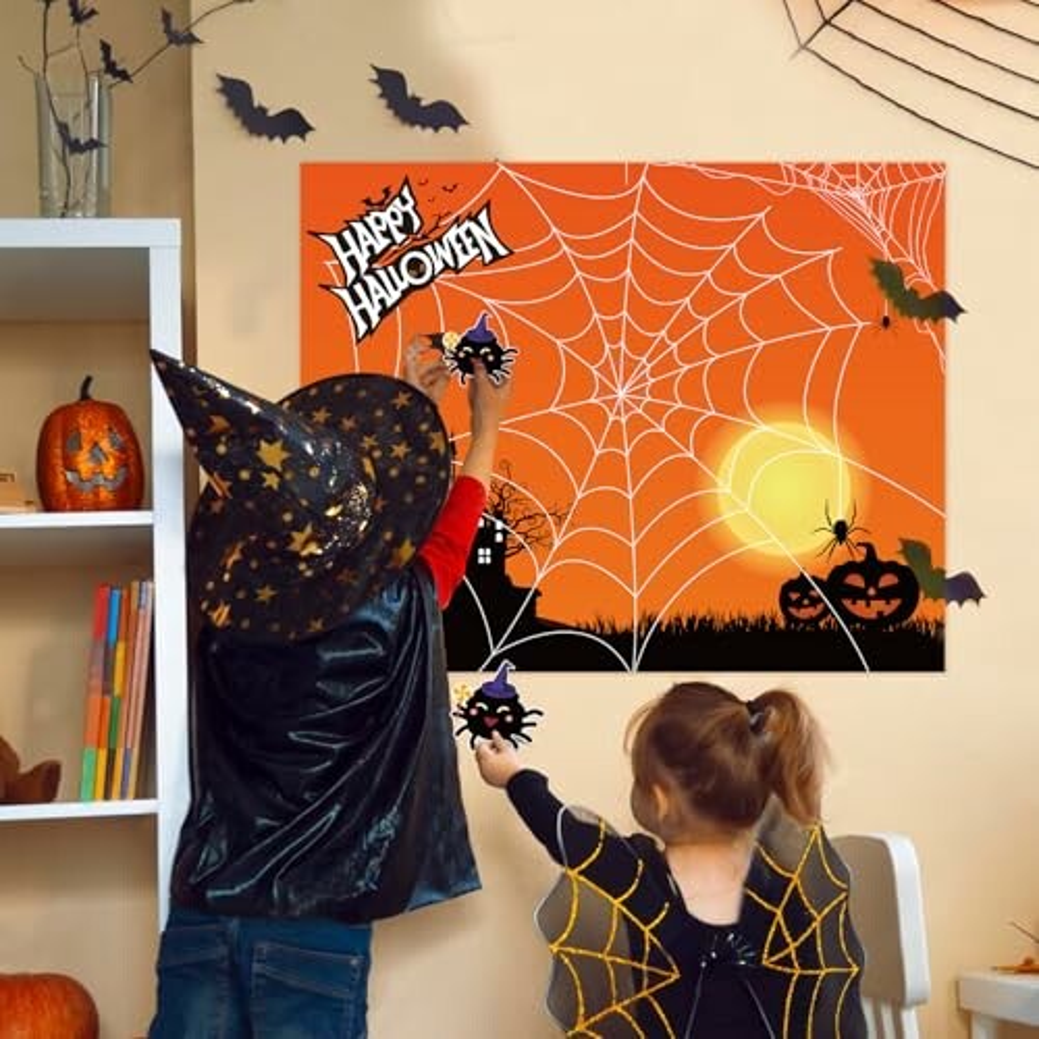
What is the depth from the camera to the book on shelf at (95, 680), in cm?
277.5
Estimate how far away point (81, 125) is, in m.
2.848
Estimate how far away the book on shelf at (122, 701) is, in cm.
276.8
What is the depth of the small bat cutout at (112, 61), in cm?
291.2
